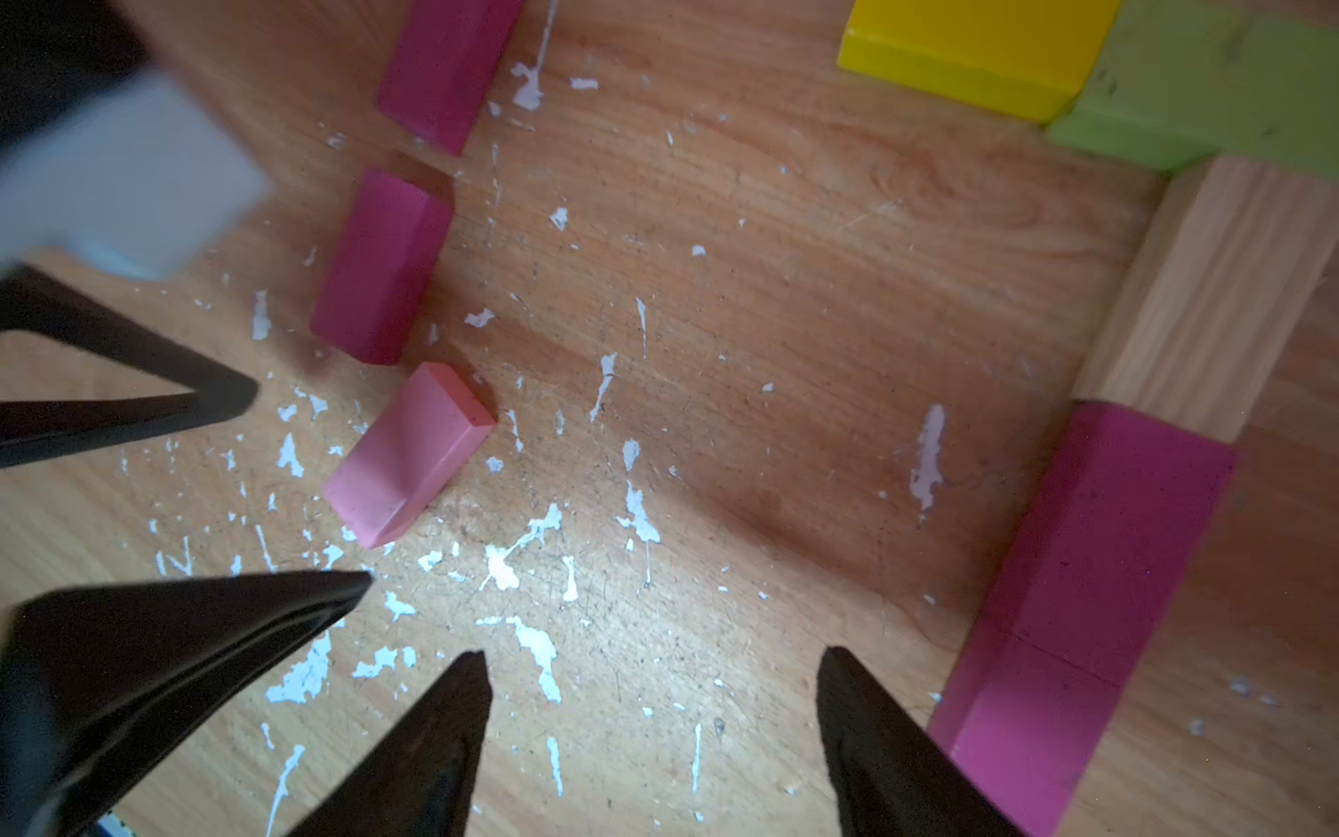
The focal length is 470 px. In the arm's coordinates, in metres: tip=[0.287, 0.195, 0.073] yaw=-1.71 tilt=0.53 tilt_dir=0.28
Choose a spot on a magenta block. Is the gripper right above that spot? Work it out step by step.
Magenta block: pixel (453, 36)
Spot straight below the gripper: (703, 578)
Offset right in the image ≈ -0.082 m
Offset up in the image ≈ 0.169 m
Image right, in the arm's axes = (cos(yaw), sin(yaw)) = (cos(-1.71), sin(-1.71)) = (-0.139, -0.990)
Image up, in the arm's axes = (-sin(yaw), cos(yaw)) = (0.990, -0.139)
Move = offset right · image right + offset up · image up = -0.082 · (-0.139, -0.990) + 0.169 · (0.990, -0.139) = (0.179, 0.058) m
New position = tip + move = (0.287, 0.195) + (0.179, 0.058) = (0.466, 0.253) m
Distance to move = √(0.179² + 0.058²) = 0.188 m
Lined up (within 0.02 m)? 0.188 ≥ 0.02, so no
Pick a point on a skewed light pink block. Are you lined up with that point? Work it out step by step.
Skewed light pink block: pixel (434, 425)
Spot straight below the gripper: (703, 578)
Offset right in the image ≈ -0.091 m
Offset up in the image ≈ 0.047 m
Image right, in the arm's axes = (cos(yaw), sin(yaw)) = (cos(-1.71), sin(-1.71)) = (-0.139, -0.990)
Image up, in the arm's axes = (-sin(yaw), cos(yaw)) = (0.990, -0.139)
Move = offset right · image right + offset up · image up = -0.091 · (-0.139, -0.990) + 0.047 · (0.990, -0.139) = (0.059, 0.084) m
New position = tip + move = (0.287, 0.195) + (0.059, 0.084) = (0.346, 0.279) m
Distance to move = √(0.059² + 0.084²) = 0.103 m
Lined up (within 0.02 m)? 0.103 ≥ 0.02, so no
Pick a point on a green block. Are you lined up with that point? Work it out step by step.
Green block: pixel (1206, 79)
Spot straight below the gripper: (703, 578)
Offset right in the image ≈ 0.123 m
Offset up in the image ≈ 0.125 m
Image right, in the arm's axes = (cos(yaw), sin(yaw)) = (cos(-1.71), sin(-1.71)) = (-0.139, -0.990)
Image up, in the arm's axes = (-sin(yaw), cos(yaw)) = (0.990, -0.139)
Move = offset right · image right + offset up · image up = 0.123 · (-0.139, -0.990) + 0.125 · (0.990, -0.139) = (0.107, -0.139) m
New position = tip + move = (0.287, 0.195) + (0.107, -0.139) = (0.394, 0.056) m
Distance to move = √(0.107² + (-0.139)²) = 0.175 m
Lined up (within 0.02 m)? 0.175 ≥ 0.02, so no
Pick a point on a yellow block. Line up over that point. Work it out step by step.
Yellow block: pixel (1006, 56)
Spot straight below the gripper: (703, 578)
Offset right in the image ≈ 0.082 m
Offset up in the image ≈ 0.137 m
Image right, in the arm's axes = (cos(yaw), sin(yaw)) = (cos(-1.71), sin(-1.71)) = (-0.139, -0.990)
Image up, in the arm's axes = (-sin(yaw), cos(yaw)) = (0.990, -0.139)
Move = offset right · image right + offset up · image up = 0.082 · (-0.139, -0.990) + 0.137 · (0.990, -0.139) = (0.124, -0.100) m
New position = tip + move = (0.287, 0.195) + (0.124, -0.100) = (0.411, 0.095) m
Distance to move = √(0.124² + (-0.100)²) = 0.159 m
Lined up already (within 0.02 m)? 0.159 ≥ 0.02, so no
